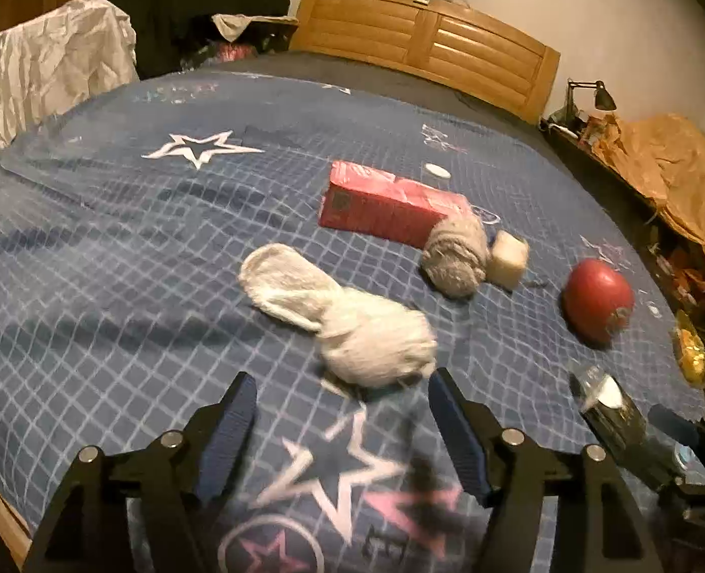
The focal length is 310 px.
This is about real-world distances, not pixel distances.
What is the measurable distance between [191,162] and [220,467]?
0.991 ft

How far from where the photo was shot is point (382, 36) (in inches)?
51.98

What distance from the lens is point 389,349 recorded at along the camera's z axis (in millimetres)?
137

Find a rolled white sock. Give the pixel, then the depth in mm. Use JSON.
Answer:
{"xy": [340, 320], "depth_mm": 144}

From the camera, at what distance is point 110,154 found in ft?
0.893

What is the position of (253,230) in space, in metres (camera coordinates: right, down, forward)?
(-0.074, -0.043, 0.223)

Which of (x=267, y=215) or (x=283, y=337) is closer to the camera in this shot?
(x=283, y=337)

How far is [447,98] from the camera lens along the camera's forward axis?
3.631ft

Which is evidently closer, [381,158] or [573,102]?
[381,158]

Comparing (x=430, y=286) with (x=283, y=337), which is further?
(x=430, y=286)

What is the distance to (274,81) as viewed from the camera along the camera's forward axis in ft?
2.337

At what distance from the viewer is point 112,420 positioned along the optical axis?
0.099 metres

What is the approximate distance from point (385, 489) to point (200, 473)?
8.3 centimetres

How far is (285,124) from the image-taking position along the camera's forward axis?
0.430 meters

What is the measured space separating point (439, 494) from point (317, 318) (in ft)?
0.352

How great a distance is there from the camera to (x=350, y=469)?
11.6cm

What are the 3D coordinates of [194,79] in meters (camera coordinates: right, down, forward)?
(-0.440, -0.596, 0.651)

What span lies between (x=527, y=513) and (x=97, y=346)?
18.7cm
